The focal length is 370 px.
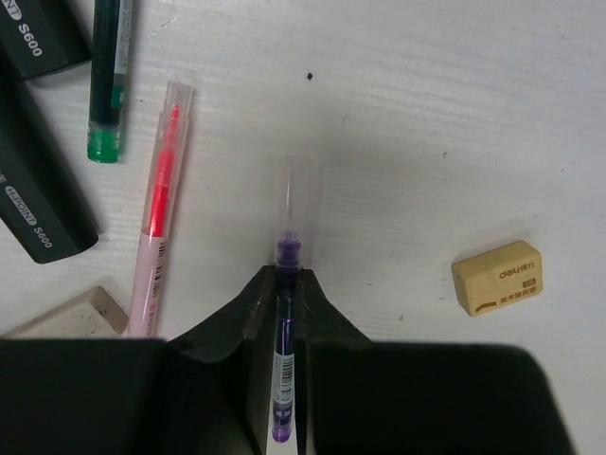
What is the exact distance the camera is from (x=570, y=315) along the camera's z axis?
0.176 meters

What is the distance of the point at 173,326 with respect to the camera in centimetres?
15.6

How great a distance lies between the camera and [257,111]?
0.124m

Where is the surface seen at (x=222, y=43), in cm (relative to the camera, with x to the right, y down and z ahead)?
(-2.4, -5.9, 11.5)

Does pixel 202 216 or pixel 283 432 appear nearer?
pixel 202 216

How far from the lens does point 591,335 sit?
0.183m

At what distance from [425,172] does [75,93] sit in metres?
0.123

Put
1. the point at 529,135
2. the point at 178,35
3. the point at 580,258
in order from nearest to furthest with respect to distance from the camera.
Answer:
1. the point at 178,35
2. the point at 529,135
3. the point at 580,258

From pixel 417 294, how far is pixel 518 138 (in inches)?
2.89

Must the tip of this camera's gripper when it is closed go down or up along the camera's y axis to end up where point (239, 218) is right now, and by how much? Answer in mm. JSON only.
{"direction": "up", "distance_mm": 22}

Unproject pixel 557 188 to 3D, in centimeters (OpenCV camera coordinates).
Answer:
(10.4, -1.8, 14.7)

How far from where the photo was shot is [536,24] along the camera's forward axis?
0.122 meters

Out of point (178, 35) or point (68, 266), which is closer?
point (178, 35)

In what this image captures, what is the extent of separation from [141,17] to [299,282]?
0.313 ft

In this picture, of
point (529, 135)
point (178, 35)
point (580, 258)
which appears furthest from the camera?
point (580, 258)

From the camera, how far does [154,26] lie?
0.111 meters

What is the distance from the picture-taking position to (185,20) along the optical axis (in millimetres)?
111

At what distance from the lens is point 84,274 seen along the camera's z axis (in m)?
0.142

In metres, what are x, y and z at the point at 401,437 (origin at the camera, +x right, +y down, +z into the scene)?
(0.008, 0.016, 0.029)

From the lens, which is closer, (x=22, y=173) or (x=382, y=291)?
(x=22, y=173)

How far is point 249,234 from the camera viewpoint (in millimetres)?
143

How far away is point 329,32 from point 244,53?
0.028 meters

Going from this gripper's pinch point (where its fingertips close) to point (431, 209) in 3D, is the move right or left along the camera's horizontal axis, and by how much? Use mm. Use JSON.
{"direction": "right", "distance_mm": 58}

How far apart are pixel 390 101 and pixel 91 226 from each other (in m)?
0.114

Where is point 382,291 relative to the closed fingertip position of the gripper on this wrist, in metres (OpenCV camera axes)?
(0.041, 0.008, 0.010)

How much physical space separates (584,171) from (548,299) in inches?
2.40

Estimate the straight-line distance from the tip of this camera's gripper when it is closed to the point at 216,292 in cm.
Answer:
2.9
